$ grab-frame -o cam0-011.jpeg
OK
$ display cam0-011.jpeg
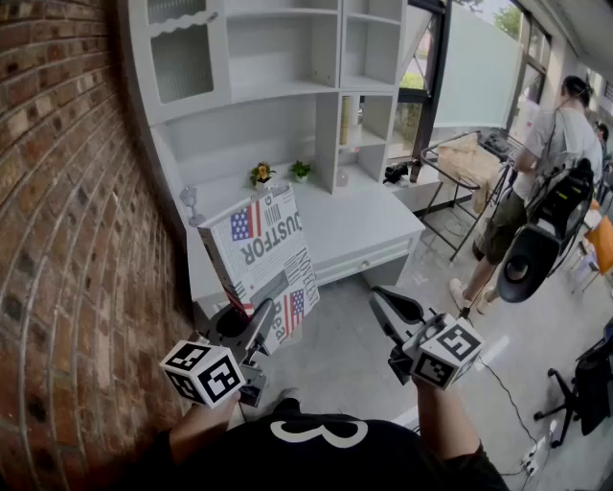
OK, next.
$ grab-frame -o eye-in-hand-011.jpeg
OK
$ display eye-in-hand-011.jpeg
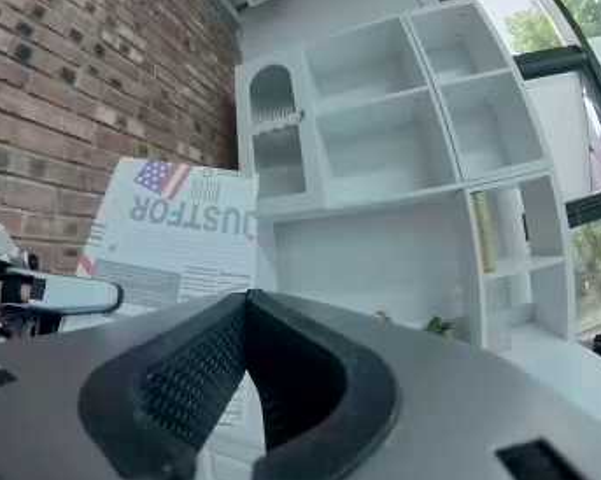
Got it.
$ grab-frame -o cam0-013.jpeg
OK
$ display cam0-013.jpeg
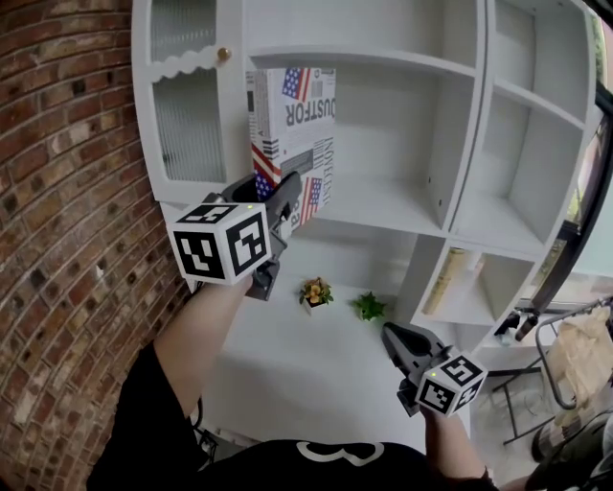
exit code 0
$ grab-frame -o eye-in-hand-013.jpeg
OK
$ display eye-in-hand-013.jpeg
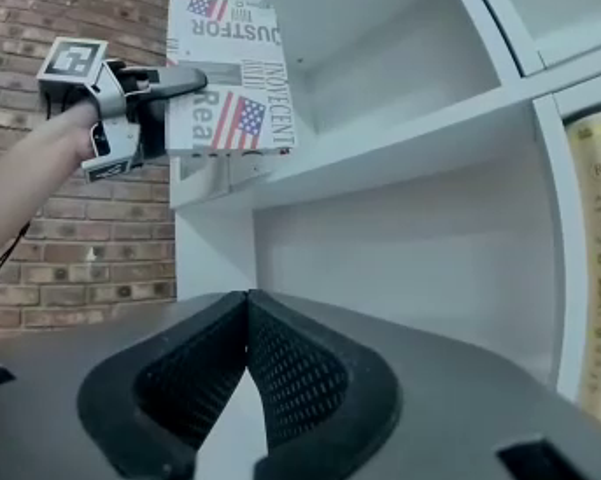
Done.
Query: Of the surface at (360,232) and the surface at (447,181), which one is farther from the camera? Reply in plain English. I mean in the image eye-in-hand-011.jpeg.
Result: The surface at (360,232), by depth.
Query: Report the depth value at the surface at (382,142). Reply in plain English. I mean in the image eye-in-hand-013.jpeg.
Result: Close to 0.228m.
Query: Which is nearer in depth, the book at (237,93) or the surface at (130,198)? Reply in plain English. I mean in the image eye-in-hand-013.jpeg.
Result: The book at (237,93), by the look of it.
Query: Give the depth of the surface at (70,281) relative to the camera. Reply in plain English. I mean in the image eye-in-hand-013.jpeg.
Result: 0.557m, roughly.
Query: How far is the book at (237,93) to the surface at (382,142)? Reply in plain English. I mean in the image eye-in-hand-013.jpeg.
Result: Close to 0.191m.
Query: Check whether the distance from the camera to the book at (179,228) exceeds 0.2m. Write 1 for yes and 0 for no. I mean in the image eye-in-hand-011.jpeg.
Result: 1
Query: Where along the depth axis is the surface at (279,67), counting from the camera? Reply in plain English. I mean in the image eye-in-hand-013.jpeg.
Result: Approximately 0.314m.
